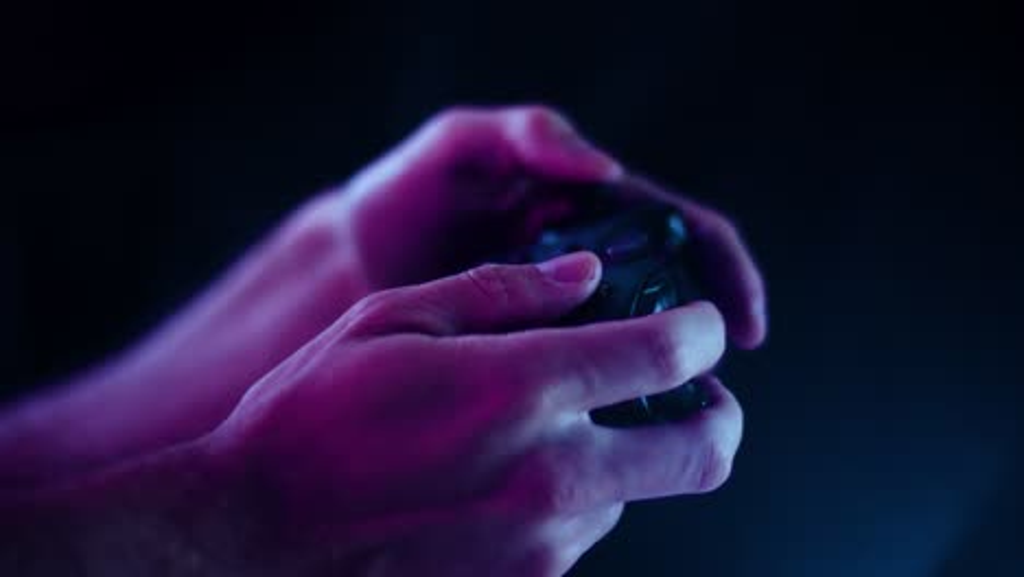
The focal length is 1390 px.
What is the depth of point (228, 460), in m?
0.388
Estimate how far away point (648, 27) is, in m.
0.584
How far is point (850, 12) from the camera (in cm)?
52.1
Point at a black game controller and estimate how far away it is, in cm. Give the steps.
Pixel: (629, 285)
Edges: (604, 189), (664, 420)
Apparent size = √((664 - 604)² + (420 - 189)²) = 239 px
True size ≈ 7.5 cm
Distance = focal length · true size / apparent size = 1390 · 7.5 / 239 = 43.6 cm
